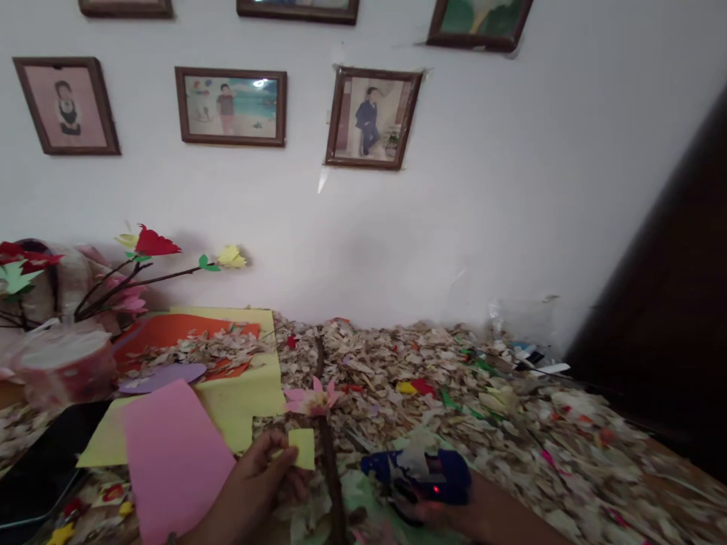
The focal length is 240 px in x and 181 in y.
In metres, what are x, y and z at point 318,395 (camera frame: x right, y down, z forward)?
(-0.074, 0.260, 0.379)

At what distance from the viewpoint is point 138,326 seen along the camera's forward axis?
46.2 cm

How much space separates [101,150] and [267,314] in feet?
1.83

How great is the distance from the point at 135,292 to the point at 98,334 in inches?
6.28

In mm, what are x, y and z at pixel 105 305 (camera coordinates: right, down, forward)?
(-507, 86, 380)

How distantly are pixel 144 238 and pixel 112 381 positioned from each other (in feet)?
1.07

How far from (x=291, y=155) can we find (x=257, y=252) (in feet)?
0.93

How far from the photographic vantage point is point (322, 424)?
1.128 feet

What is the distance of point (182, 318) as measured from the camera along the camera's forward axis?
1.690 ft

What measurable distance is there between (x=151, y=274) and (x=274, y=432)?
0.52m

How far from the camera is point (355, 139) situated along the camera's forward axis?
46.6 centimetres

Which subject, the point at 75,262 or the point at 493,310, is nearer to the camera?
the point at 75,262

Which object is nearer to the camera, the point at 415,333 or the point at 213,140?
the point at 213,140

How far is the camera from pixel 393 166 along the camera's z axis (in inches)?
19.68

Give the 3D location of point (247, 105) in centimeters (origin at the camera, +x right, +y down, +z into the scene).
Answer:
(-21.2, -40.8, 40.5)

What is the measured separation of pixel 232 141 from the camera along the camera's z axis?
43.0 cm

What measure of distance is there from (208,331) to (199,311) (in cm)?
8.3

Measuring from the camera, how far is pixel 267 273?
1.818ft

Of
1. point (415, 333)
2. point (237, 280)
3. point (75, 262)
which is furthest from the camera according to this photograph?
point (415, 333)

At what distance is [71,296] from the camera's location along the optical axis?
0.33 m

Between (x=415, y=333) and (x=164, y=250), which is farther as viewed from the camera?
(x=415, y=333)

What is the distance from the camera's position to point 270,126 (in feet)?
1.40

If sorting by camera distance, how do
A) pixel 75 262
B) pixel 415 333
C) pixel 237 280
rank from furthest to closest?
pixel 415 333 > pixel 237 280 > pixel 75 262
